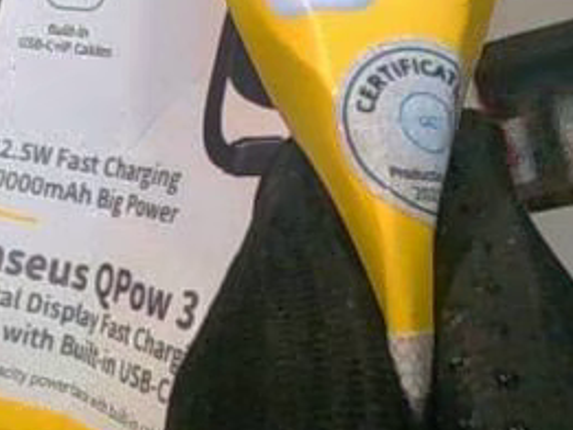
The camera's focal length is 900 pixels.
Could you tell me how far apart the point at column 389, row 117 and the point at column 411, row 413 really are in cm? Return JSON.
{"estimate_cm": 2.4}

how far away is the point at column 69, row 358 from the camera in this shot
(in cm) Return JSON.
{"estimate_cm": 13.7}

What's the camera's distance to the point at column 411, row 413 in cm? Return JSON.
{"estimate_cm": 6.3}

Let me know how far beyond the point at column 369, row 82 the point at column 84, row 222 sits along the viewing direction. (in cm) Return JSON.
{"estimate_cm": 6.3}

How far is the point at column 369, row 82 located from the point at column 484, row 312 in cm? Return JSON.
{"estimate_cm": 2.2}

